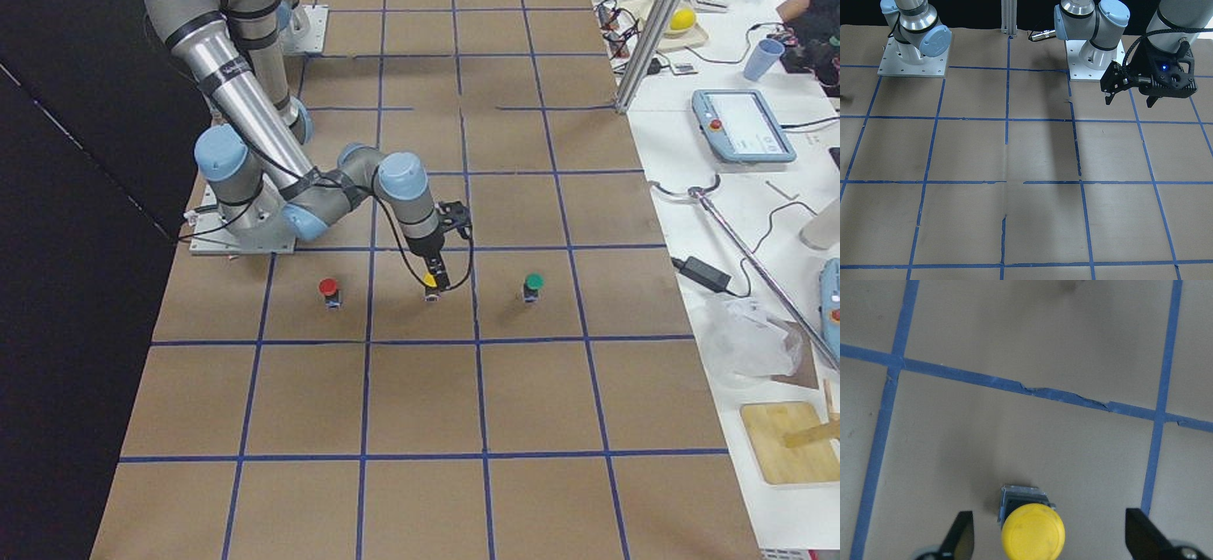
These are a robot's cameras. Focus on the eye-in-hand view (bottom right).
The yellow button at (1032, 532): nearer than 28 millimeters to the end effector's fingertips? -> Yes
